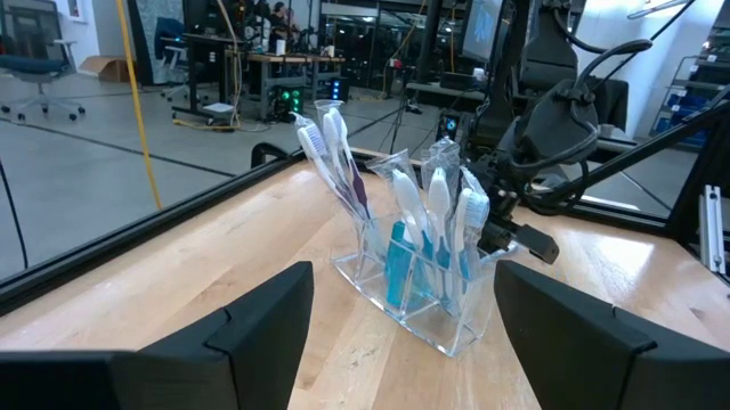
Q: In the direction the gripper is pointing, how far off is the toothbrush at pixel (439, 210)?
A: Still 19.6 centimetres.
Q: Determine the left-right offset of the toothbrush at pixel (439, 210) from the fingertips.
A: It comes to 4.9 centimetres to the right.
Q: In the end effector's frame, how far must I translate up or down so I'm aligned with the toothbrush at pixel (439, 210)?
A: You'd move 5.2 centimetres down.
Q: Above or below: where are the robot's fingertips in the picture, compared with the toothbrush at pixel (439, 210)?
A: The robot's fingertips appear below the toothbrush at pixel (439, 210) in the picture.
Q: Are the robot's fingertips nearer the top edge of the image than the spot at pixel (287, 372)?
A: Yes.
